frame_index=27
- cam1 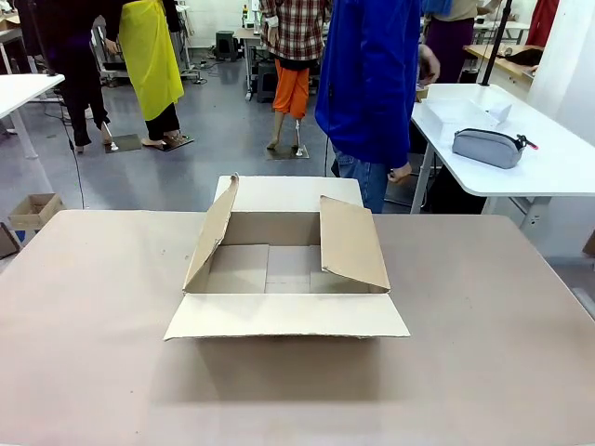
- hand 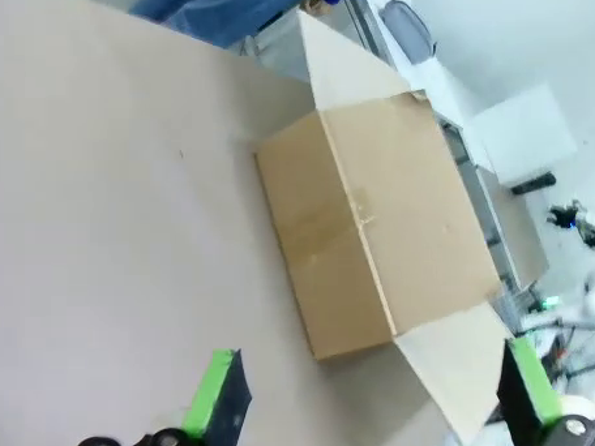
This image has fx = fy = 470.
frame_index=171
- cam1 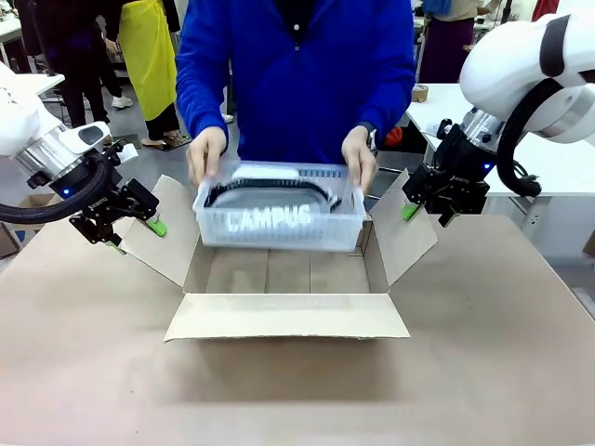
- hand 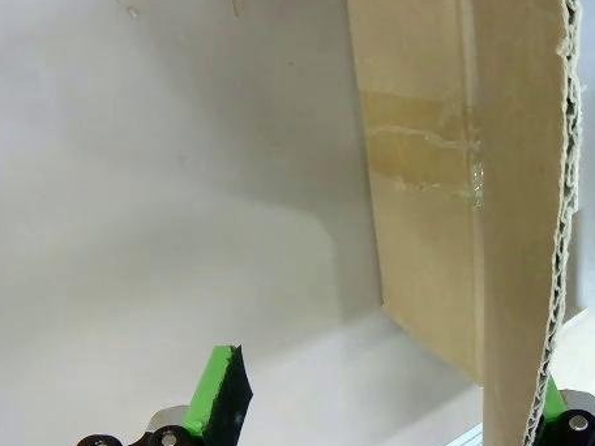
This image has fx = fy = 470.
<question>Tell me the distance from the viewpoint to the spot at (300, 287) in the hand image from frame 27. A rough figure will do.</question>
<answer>50cm</answer>
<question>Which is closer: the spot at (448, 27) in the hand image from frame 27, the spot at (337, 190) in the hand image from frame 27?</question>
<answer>The spot at (337, 190) in the hand image from frame 27</answer>
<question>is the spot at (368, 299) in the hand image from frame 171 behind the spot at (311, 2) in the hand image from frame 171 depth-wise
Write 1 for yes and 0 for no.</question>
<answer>1</answer>
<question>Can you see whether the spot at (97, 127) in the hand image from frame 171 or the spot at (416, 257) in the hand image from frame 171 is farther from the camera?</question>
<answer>The spot at (416, 257) in the hand image from frame 171</answer>
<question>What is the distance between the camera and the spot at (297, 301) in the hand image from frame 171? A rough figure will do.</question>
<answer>29cm</answer>
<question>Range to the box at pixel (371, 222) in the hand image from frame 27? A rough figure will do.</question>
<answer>46cm</answer>
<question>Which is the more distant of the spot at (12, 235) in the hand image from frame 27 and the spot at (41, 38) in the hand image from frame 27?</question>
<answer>The spot at (41, 38) in the hand image from frame 27</answer>
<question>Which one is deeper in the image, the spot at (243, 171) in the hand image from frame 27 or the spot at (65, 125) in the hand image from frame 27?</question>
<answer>The spot at (243, 171) in the hand image from frame 27</answer>
